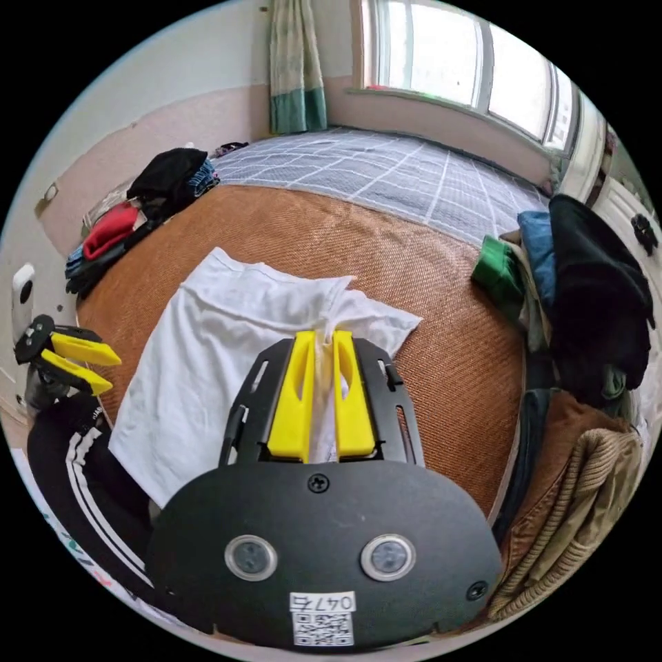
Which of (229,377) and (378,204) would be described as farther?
(378,204)

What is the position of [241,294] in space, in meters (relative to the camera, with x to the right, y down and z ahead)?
(-0.136, -0.062, 0.266)

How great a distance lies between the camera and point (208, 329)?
24.3 cm

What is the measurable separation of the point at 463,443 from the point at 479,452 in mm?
32

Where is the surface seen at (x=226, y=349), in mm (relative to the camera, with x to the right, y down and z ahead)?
(-140, 18, 232)

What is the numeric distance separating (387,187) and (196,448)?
723 millimetres

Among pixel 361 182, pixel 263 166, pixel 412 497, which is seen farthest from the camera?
pixel 263 166

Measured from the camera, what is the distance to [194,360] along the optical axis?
0.733 feet

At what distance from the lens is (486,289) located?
272 millimetres

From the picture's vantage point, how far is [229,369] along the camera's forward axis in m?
0.219

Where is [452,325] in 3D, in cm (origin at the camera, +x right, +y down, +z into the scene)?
(17.5, -1.6, 25.3)

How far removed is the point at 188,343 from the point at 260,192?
472mm

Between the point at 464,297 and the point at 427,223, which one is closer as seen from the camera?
the point at 464,297

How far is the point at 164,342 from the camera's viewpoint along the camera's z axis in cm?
22.6

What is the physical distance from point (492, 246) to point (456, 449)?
349 mm

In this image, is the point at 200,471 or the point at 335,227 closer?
the point at 200,471

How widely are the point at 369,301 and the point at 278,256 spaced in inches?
6.99

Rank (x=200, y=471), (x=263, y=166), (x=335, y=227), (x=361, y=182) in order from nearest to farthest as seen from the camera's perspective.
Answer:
(x=200, y=471) < (x=335, y=227) < (x=361, y=182) < (x=263, y=166)

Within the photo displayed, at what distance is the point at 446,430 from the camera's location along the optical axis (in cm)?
19.1

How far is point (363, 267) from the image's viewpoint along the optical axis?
30.9 centimetres

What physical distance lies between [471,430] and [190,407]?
1.151ft

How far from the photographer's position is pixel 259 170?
21.65 inches

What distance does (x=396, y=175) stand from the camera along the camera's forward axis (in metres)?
0.527
